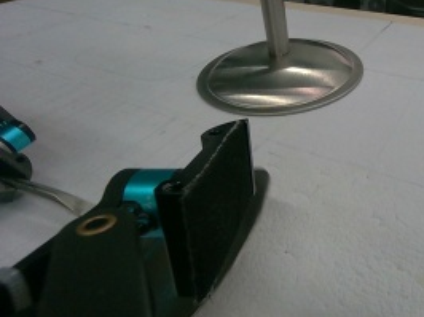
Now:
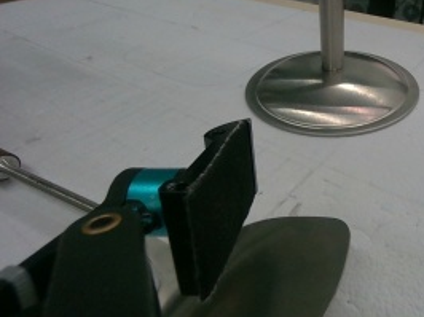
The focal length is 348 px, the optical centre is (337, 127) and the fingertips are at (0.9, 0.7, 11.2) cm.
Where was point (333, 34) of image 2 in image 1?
[276, 22]
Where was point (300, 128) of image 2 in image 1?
[248, 110]
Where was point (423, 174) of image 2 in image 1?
[361, 140]
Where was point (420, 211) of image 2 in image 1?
[356, 171]
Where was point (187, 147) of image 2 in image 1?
[139, 135]
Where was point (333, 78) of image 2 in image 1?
[280, 63]
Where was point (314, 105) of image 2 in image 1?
[262, 89]
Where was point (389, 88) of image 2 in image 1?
[334, 68]
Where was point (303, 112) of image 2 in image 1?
[251, 95]
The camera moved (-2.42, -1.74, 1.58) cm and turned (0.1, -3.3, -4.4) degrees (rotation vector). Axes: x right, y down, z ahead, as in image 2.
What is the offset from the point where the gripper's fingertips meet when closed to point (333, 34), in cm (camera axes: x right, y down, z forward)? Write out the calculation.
Match in image 1: (276, 22)
Lens distortion: small
With the camera's turn undone = (276, 22) rotated by (-0.1, 3.3, 4.4) degrees = (305, 20)
Disparity in x = 305 - 333 = -28 px
Pixels from centre = 305 - 337 = -32 px
Depth = (focal length * move right - pixels from centre * move ahead) / disparity = (348 * (-2.42) - (-32) * 1.58) / (-28) = (-842.16 - (-50.56)) / (-28) = -791.6 / (-28) = 28.3 cm
Right of the camera = (x - centre x) * depth / focal length = (333 - 337) * 28.3 / 348 = -0.3 cm
Down from the camera = (y - centre y) * depth / focal length = (34 - 127) * 28.3 / 348 = -7.6 cm
Offset = (right, down, depth) - fingertips = (-0.3, -7.6, 28.3) - (0.9, 0.7, 11.2) = (-1.2, -8.3, 17.1) cm
If I closed now, would that point be between the fingertips? no
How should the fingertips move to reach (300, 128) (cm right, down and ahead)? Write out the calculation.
Match in image 1: (248, 110)
Lens distortion: small
With the camera's turn undone = (248, 110) rotated by (-0.1, 3.3, 4.4) degrees = (271, 105)
Disparity in x = 271 - 300 = -29 px
Pixels from centre = 271 - 337 = -66 px
Depth = (focal length * move right - pixels from centre * move ahead) / disparity = (348 * (-2.42) - (-66) * 1.58) / (-29) = (-842.16 - (-104.28)) / (-29) = -737.88 / (-29) = 25.4 cm
Right of the camera = (x - centre x) * depth / focal length = (300 - 337) * 25.4 / 348 = -2.7 cm
Down from the camera = (y - centre y) * depth / focal length = (128 - 127) * 25.4 / 348 = 0.1 cm
Offset = (right, down, depth) - fingertips = (-2.7, 0.1, 25.4) - (0.9, 0.7, 11.2) = (-3.6, -0.6, 14.2) cm
If I closed now, would that point be between the fingertips? no
